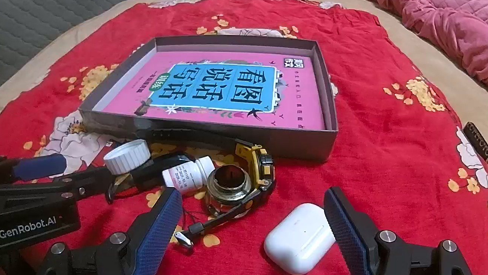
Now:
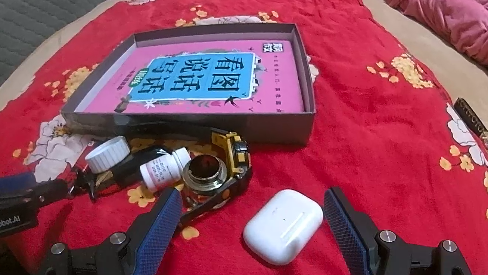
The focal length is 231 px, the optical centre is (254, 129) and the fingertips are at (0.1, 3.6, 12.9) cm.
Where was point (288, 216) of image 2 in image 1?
[308, 228]
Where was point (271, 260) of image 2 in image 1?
[290, 270]
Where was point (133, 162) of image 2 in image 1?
[153, 167]
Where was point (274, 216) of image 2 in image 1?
[295, 227]
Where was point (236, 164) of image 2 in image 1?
[261, 177]
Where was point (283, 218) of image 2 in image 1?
[304, 230]
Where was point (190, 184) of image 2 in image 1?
[214, 193]
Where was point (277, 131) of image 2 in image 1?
[300, 147]
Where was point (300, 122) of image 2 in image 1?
[321, 139]
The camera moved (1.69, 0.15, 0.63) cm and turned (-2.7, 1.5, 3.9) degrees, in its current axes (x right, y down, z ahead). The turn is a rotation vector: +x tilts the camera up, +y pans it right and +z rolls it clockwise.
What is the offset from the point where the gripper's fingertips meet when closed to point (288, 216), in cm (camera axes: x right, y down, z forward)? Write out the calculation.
Same point in image 1: (308, 228)
Lens distortion: too large to triangulate
Estimated depth ≈ 15.7 cm
Right of the camera ≈ 2.4 cm
Down from the camera ≈ 6.2 cm
Offset = (right, down, depth) - fingertips = (2.4, 6.2, 15.7) - (0.1, 3.6, 12.9) = (2.3, 2.6, 2.8) cm
Between the fingers? no
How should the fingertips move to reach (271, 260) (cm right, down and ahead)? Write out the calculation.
Same point in image 1: (290, 270)
Lens distortion: too large to triangulate
Estimated depth ≈ 13.9 cm
Right of the camera ≈ 1.1 cm
Down from the camera ≈ 8.9 cm
Offset = (right, down, depth) - fingertips = (1.1, 8.9, 13.9) - (0.1, 3.6, 12.9) = (1.0, 5.3, 1.0) cm
Between the fingers? no
